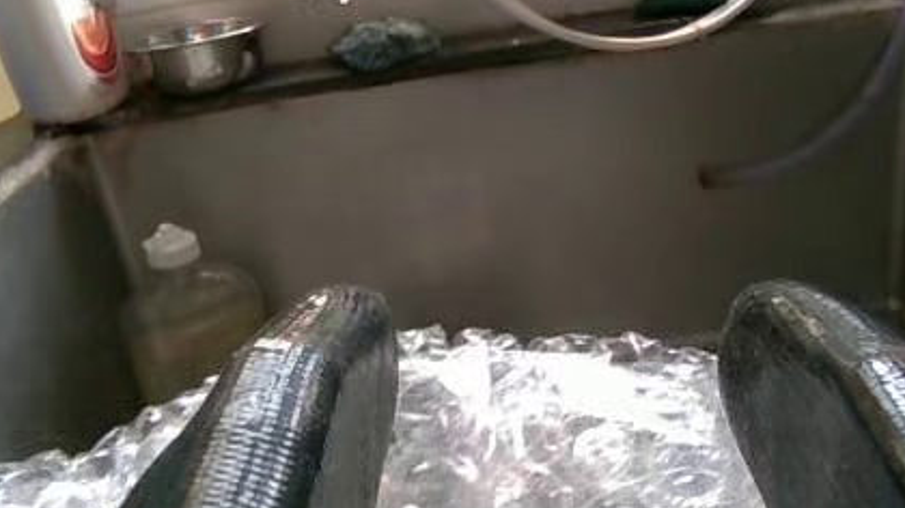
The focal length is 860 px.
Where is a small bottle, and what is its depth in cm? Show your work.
Pixel: (197, 313)
Opposite edges: (132, 358), (222, 262)
Apparent size = sqrt((222 - 132)^2 + (358 - 262)^2) = 132 px
True size ≈ 7.6 cm
Distance from the camera = focal length * true size / apparent size = 860 * 7.6 / 132 = 49.5 cm
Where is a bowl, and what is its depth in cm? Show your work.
Pixel: (197, 59)
Opposite edges: (147, 65), (258, 49)
Apparent size = sqrt((258 - 147)^2 + (65 - 49)^2) = 112 px
True size ≈ 6.6 cm
Distance from the camera = focal length * true size / apparent size = 860 * 6.6 / 112 = 50.7 cm
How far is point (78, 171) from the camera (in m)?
0.498
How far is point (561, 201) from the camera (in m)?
0.568
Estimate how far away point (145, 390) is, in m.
0.516
